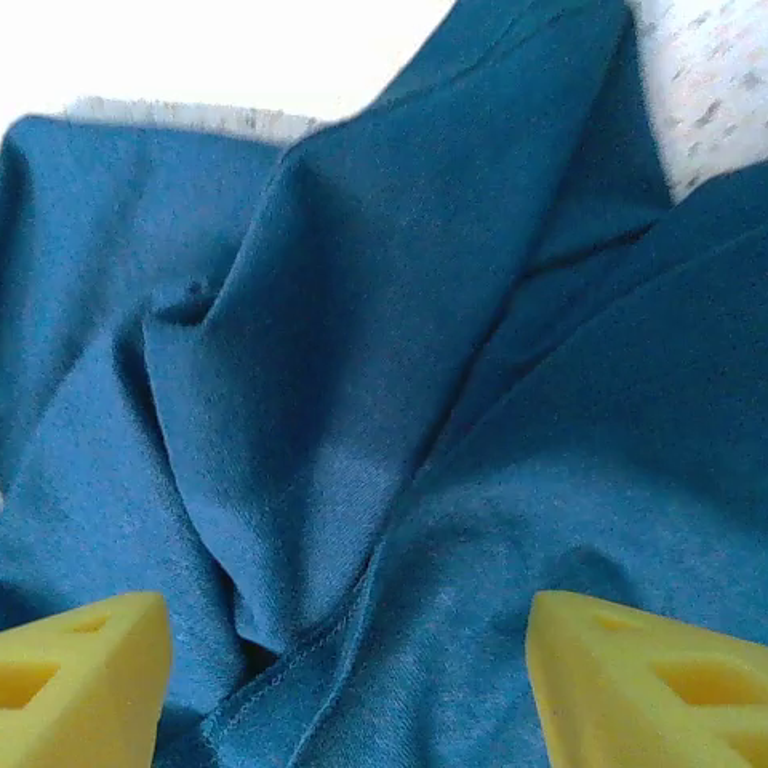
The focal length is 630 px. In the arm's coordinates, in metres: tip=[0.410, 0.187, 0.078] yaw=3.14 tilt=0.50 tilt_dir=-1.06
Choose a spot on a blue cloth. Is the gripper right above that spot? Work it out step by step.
Blue cloth: pixel (368, 368)
Where the gripper would land: (384, 567)
Offset right in the picture ≈ -0.002 m
Offset up in the picture ≈ 0.038 m
Picture right, in the arm's axes = (cos(yaw), sin(yaw)) = (cos(3.14), sin(3.14)) = (-1.000, 0.002)
Picture up, in the arm's axes = (-sin(yaw), cos(yaw)) = (-0.002, -1.000)
Move = offset right × picture right + offset up × picture up = -0.002 × (-1.000, 0.002) + 0.038 × (-0.002, -1.000) = (0.002, -0.038) m
Goal = tip + move = (0.410, 0.187) + (0.002, -0.038) = (0.412, 0.149) m
Length of the move = √(0.002² + (-0.038)²) = 0.038 m
Lined up (within 0.02 m)? 0.038 ≥ 0.02, so no
